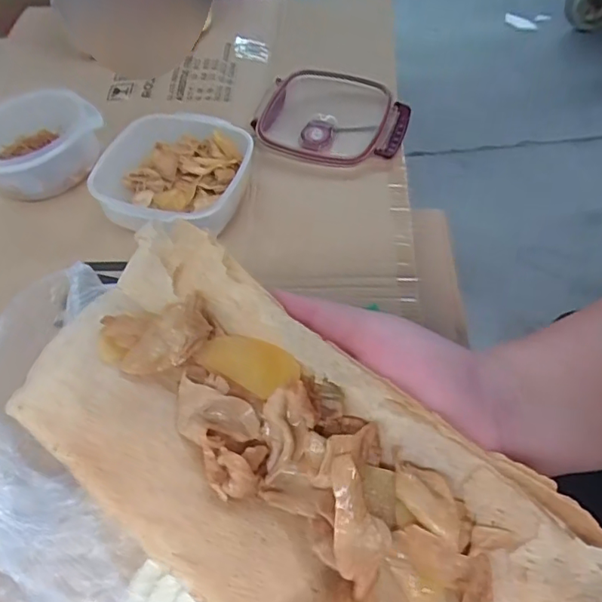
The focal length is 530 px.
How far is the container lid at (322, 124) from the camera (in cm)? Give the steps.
Endpoints: (261, 107), (404, 139)
True size ≈ 18.2 cm
Apparent size = sqrt((404 - 261)^2 + (139 - 107)^2) = 147 px
Distance from the camera = focal length * true size / apparent size = 530 * 18.2 / 147 = 65.6 cm
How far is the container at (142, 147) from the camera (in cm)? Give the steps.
Endpoints: (89, 174), (249, 173)
True size ≈ 17.3 cm
Apparent size = sqrt((249 - 89)^2 + (174 - 173)^2) = 160 px
Distance from the camera = focal length * true size / apparent size = 530 * 17.3 / 160 = 57.3 cm
